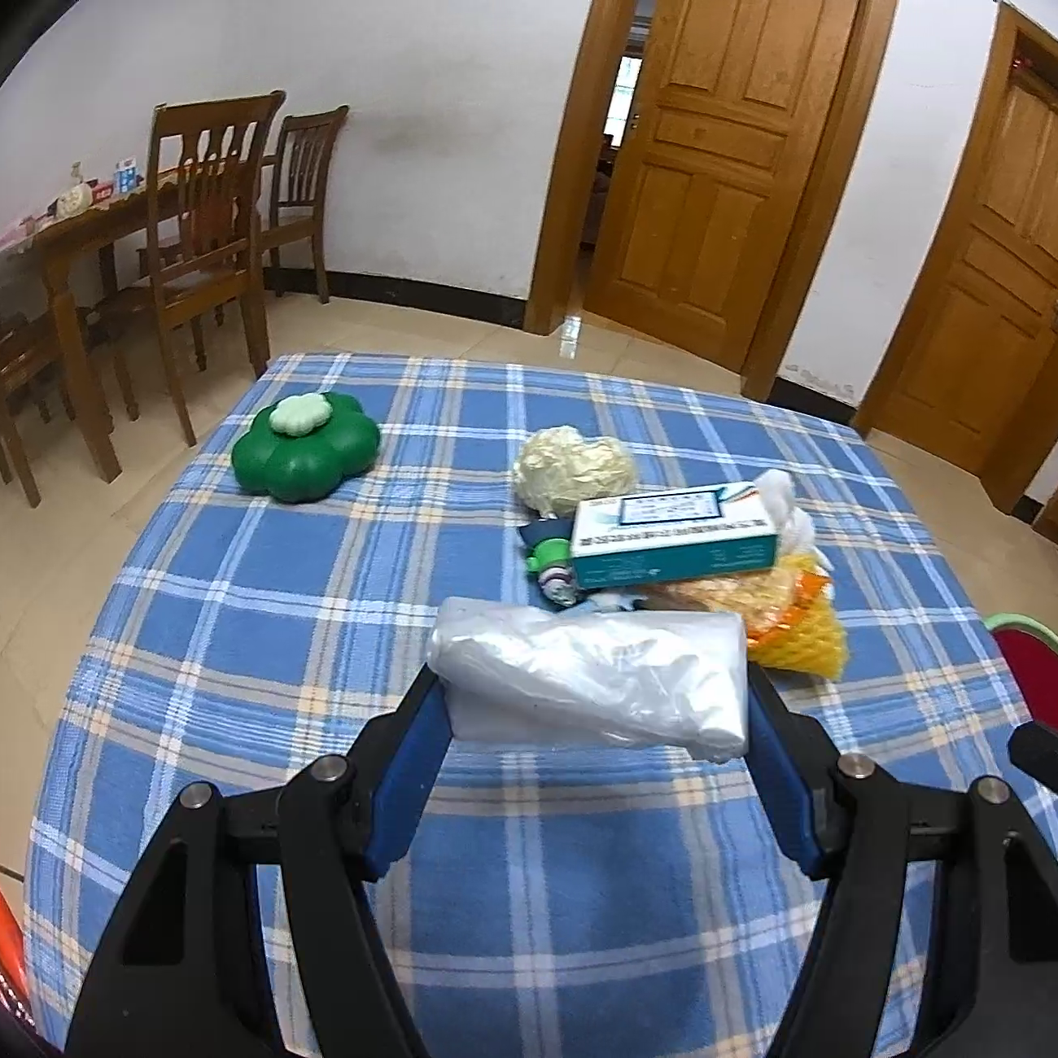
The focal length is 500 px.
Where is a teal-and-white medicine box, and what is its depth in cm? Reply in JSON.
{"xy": [679, 534], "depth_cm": 21.5}
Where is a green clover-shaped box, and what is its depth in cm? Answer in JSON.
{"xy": [290, 468], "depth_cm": 23.7}
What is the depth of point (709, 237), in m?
1.697
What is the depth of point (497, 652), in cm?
10.2
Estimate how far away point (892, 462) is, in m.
1.747
